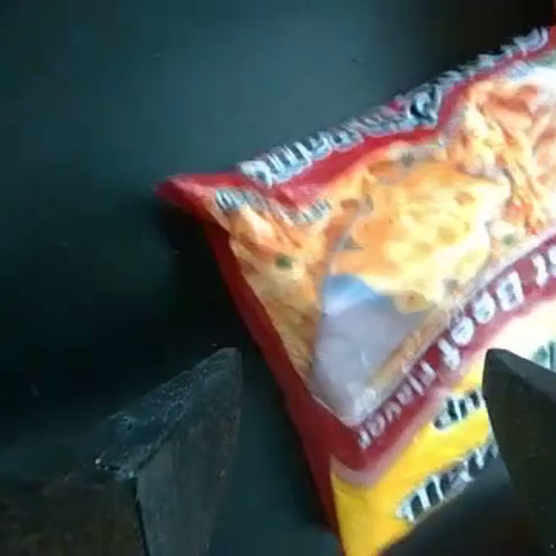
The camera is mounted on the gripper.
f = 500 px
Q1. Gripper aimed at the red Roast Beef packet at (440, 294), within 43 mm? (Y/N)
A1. Y

